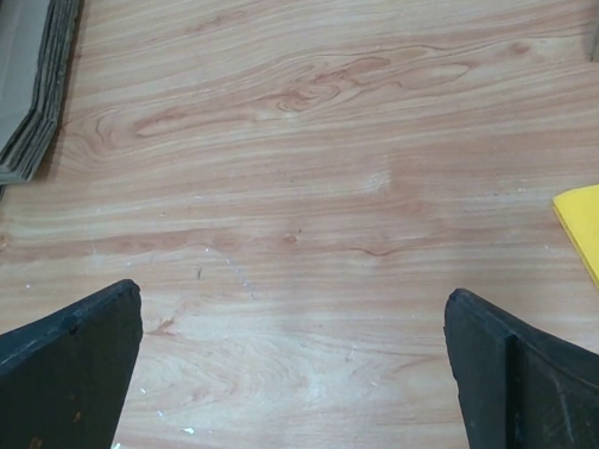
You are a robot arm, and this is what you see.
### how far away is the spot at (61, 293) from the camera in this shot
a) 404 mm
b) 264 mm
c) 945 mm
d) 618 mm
a

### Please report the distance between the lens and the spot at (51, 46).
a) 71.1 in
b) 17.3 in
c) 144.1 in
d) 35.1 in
b

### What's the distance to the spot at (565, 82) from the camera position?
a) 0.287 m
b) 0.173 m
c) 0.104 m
a

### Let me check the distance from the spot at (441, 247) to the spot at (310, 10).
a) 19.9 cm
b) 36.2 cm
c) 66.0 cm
a

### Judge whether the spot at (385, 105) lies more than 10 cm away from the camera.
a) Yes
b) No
a

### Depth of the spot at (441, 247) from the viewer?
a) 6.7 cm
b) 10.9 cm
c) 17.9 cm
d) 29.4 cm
d

